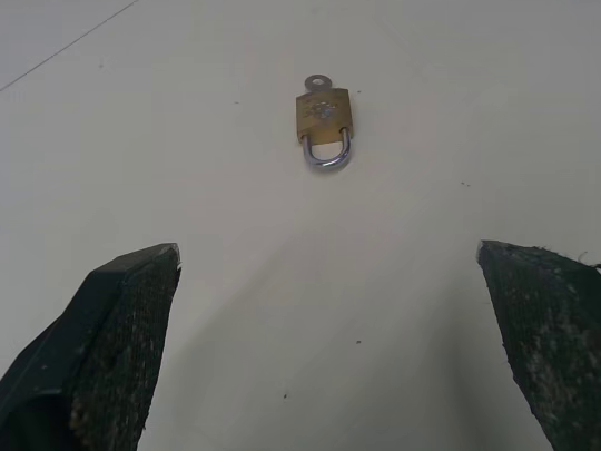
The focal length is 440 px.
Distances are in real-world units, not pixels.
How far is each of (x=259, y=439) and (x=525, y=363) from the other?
7.7 cm

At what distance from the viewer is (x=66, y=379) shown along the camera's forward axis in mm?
57

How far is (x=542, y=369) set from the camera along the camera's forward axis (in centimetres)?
7.9

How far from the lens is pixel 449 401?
119 millimetres

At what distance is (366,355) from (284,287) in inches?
1.43

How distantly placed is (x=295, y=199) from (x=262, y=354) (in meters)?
0.062

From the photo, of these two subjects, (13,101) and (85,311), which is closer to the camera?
(85,311)

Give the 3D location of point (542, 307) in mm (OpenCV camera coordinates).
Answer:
(43, 15, 78)

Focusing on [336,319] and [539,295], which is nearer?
[539,295]

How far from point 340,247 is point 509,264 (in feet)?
0.240

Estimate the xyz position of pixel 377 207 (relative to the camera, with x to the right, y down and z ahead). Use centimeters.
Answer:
(2.8, -0.7, 16.3)

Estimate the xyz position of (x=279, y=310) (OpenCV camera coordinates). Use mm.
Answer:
(-7, 28, 148)

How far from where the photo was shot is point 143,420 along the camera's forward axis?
0.079 meters

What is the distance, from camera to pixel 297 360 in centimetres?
13.8

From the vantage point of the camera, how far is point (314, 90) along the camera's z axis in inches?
7.73

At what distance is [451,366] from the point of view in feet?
0.407

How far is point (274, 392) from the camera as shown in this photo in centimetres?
13.3

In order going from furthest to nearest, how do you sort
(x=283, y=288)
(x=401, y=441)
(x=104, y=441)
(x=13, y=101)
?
1. (x=13, y=101)
2. (x=283, y=288)
3. (x=401, y=441)
4. (x=104, y=441)

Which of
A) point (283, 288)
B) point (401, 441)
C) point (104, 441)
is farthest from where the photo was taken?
point (283, 288)

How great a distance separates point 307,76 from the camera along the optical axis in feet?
0.685

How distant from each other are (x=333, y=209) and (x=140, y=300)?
10.0cm

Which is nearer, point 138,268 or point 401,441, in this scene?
point 138,268
